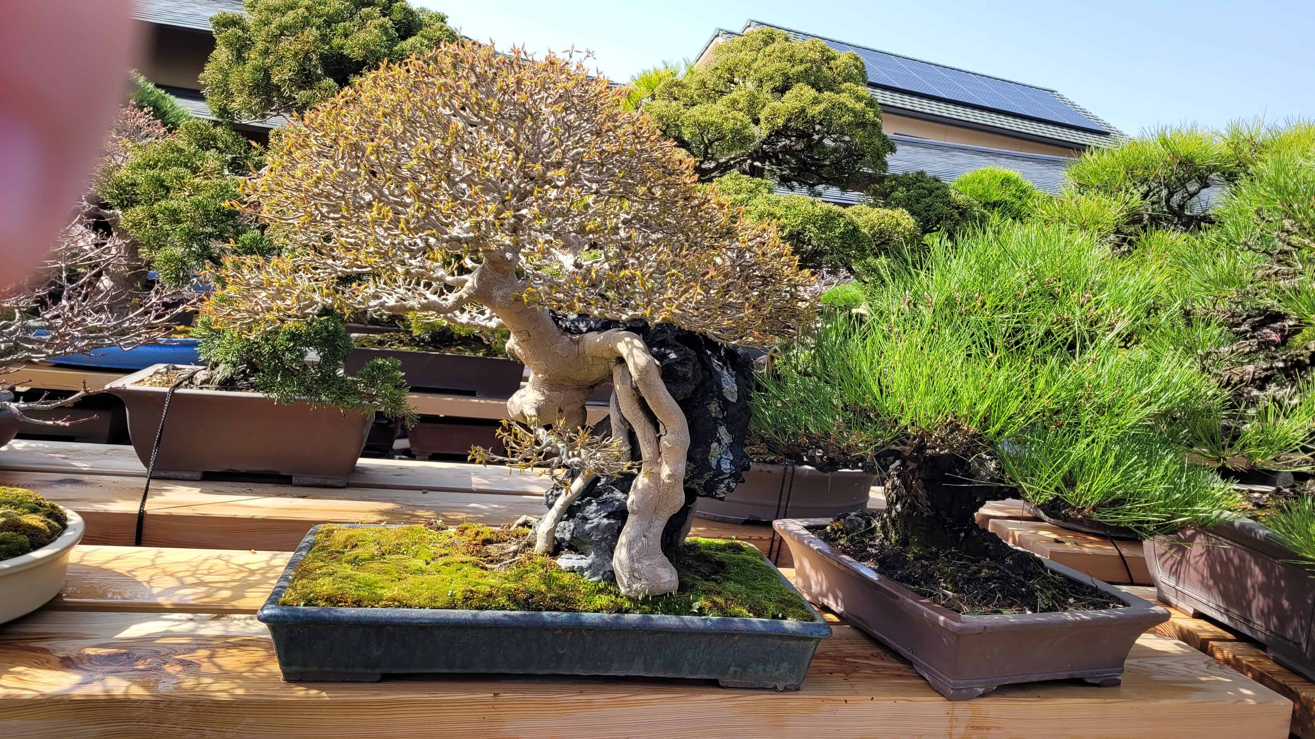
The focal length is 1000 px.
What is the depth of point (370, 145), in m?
0.840
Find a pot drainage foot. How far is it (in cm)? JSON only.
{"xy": [332, 676], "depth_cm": 83.6}
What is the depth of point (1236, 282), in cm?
119.4
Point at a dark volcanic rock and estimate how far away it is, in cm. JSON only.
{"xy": [710, 439], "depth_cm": 96.7}
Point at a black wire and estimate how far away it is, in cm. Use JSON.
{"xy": [155, 453], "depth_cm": 118.5}
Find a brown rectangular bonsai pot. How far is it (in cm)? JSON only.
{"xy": [971, 637], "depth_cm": 90.8}
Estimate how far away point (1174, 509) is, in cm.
88.9
